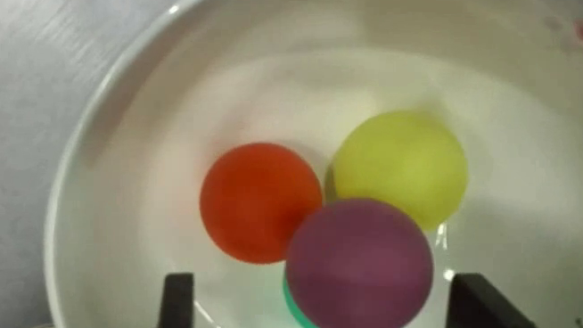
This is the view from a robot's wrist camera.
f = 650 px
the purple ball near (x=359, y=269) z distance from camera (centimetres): 18.9
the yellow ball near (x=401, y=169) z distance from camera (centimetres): 20.9
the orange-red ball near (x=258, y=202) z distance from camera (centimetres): 20.9
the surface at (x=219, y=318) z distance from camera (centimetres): 23.7
